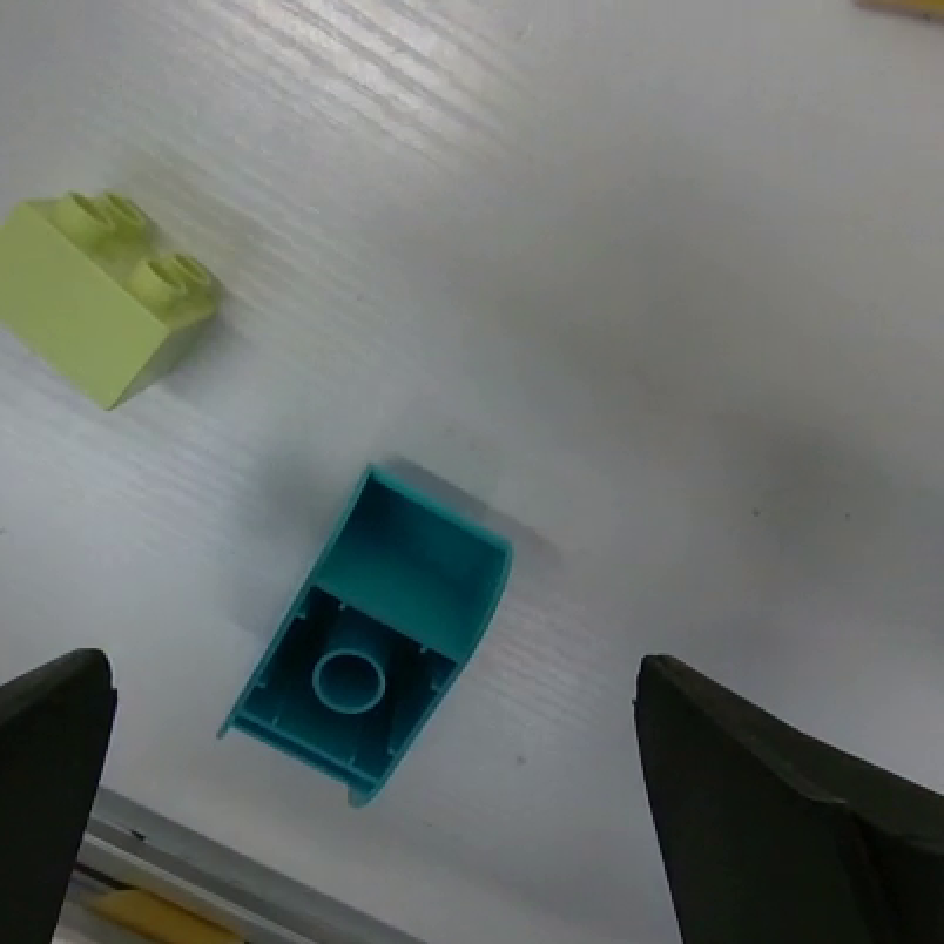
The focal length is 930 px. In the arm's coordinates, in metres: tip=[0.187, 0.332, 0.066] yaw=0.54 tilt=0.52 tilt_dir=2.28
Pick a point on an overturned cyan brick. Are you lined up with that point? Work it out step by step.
Overturned cyan brick: pixel (367, 635)
Where the gripper would land: (389, 612)
Offset right in the picture ≈ -0.004 m
Offset up in the picture ≈ -0.005 m
Picture right, in the arm's axes = (cos(yaw), sin(yaw)) = (cos(0.54), sin(0.54)) = (0.858, 0.514)
Picture up, in the arm's axes = (-sin(yaw), cos(yaw)) = (-0.514, 0.858)
Move = offset right × picture right + offset up × picture up = -0.004 × (0.858, 0.514) + (-0.005) × (-0.514, 0.858) = (-0.001, -0.006) m
Target = tip + move = (0.187, 0.332) + (-0.001, -0.006) = (0.186, 0.326) m
Distance to move = √((-0.001)² + (-0.006)²) = 0.006 m
Lined up (within 0.02 m)? 0.006 < 0.02, so yes
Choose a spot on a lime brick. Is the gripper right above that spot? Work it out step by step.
Lime brick: pixel (90, 297)
Where the gripper would land: (389, 612)
Offset right in the picture ≈ -0.048 m
Offset up in the picture ≈ 0.058 m
Picture right, in the arm's axes = (cos(yaw), sin(yaw)) = (cos(0.54), sin(0.54)) = (0.858, 0.514)
Picture up, in the arm's axes = (-sin(yaw), cos(yaw)) = (-0.514, 0.858)
Move = offset right × picture right + offset up × picture up = -0.048 × (0.858, 0.514) + 0.058 × (-0.514, 0.858) = (-0.071, 0.025) m
Target = tip + move = (0.187, 0.332) + (-0.071, 0.025) = (0.116, 0.357) m
Distance to move = √((-0.071)² + 0.025²) = 0.075 m
Lined up (within 0.02 m)? 0.075 ≥ 0.02, so no
